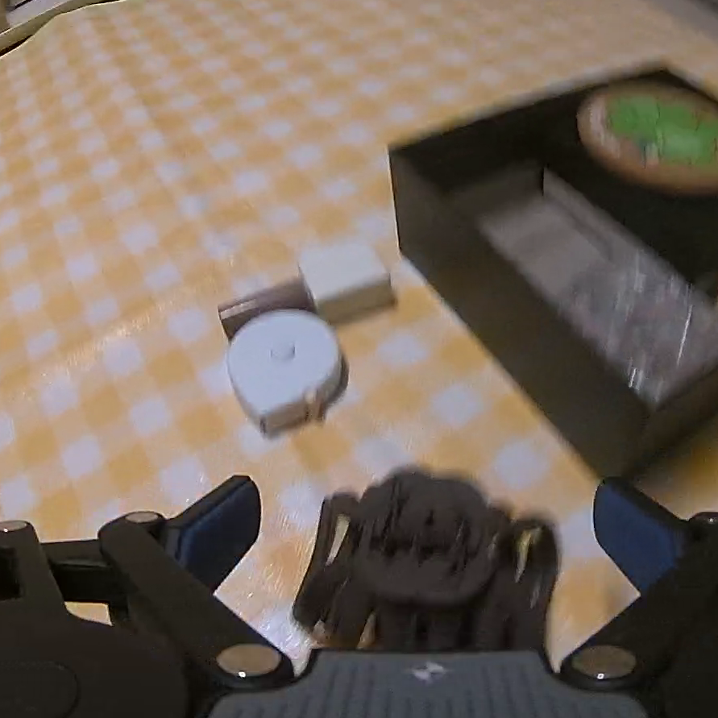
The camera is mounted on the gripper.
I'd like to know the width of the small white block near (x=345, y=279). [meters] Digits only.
0.039

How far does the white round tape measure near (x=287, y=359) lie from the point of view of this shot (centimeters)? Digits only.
26.7

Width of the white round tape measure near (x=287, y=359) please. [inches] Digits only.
2.0

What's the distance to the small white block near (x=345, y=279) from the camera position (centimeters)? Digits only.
29.2

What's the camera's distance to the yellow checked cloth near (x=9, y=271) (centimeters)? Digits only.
30.5

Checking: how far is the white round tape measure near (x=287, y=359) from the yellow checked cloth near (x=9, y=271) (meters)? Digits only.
0.206

